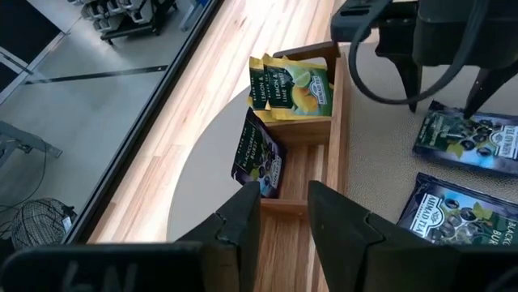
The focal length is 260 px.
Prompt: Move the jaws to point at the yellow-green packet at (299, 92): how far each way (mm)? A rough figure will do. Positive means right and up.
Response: (26, 20)

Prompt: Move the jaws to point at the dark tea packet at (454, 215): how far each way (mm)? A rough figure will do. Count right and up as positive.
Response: (133, -56)

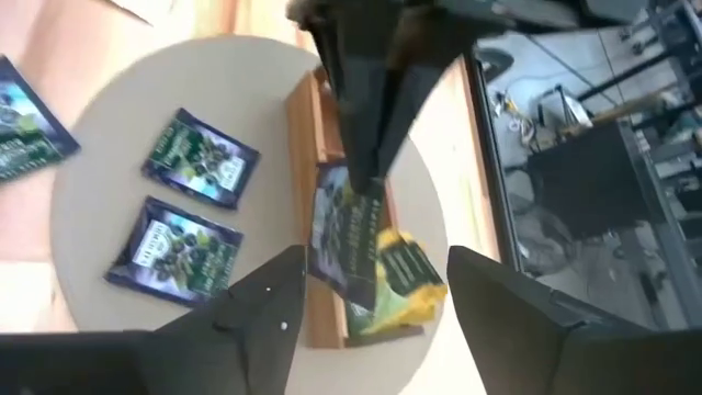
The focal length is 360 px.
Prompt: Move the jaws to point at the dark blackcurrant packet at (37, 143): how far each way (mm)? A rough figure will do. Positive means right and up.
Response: (-214, 9)

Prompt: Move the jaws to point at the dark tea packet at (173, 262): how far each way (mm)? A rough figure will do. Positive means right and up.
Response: (-136, -76)

